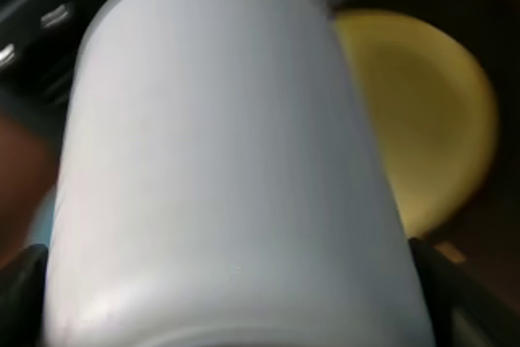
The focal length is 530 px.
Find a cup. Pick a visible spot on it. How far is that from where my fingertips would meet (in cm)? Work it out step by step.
Where the fingertips would meet: at (217, 290), depth: about 9.5 cm
Cup: at (231, 181), depth: about 7.7 cm
Ahead = object depth - fingertip depth = 7.7 - 9.5 = -1.8 cm
Right of the fingertips: about 0.2 cm
Down from the fingertips: about -2.3 cm
Total distance = sqrt(ahead^2 + right^2 + down^2) = sqrt((-1.8)^2 + 0.2^2 + (-2.3)^2) = 2.9 cm
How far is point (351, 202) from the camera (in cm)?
8.0
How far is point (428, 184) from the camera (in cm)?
30.9
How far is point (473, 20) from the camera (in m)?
0.366
